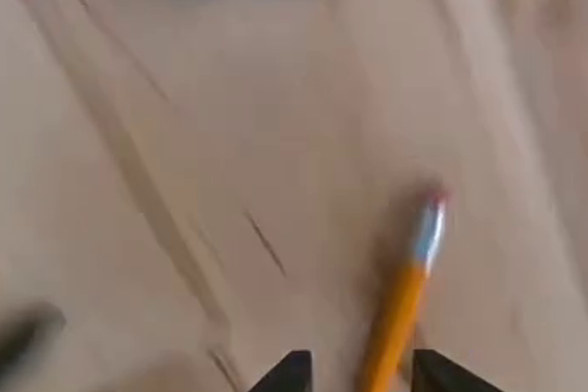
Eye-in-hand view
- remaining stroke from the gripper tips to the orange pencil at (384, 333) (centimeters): 3.5
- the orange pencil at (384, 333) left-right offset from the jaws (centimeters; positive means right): +0.7
